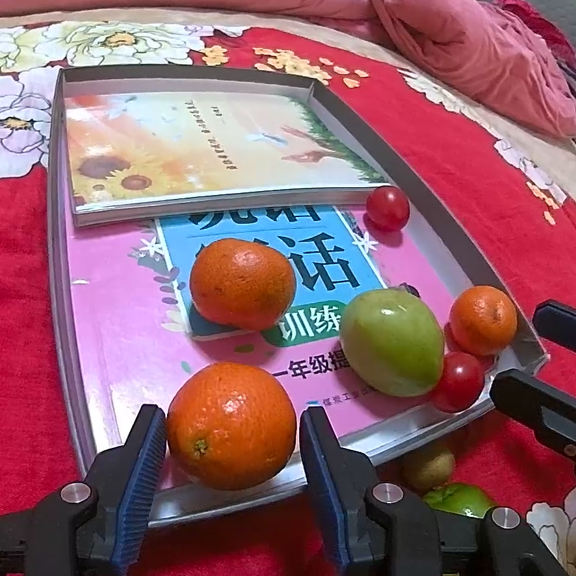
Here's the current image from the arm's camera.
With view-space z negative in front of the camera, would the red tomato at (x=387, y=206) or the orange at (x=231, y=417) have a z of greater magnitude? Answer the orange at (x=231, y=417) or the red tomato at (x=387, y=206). The red tomato
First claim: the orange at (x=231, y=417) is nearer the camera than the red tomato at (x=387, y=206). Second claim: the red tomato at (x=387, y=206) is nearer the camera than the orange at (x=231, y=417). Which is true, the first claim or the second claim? The first claim
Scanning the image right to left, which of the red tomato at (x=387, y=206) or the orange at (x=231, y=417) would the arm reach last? The orange
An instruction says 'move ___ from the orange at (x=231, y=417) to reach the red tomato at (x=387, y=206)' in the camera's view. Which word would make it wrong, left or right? Left
